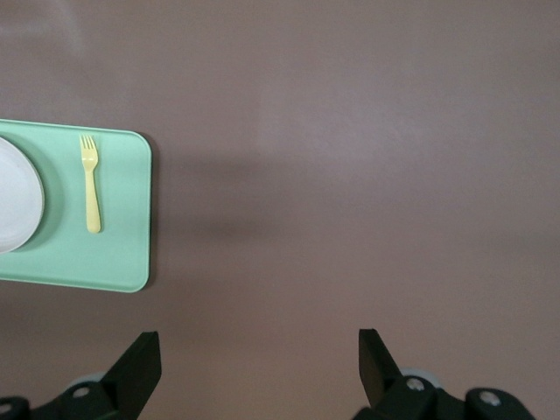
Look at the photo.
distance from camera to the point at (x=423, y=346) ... 57.5cm
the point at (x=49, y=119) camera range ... 52.7cm
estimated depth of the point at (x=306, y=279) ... 56.0cm
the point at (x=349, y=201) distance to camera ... 53.4cm
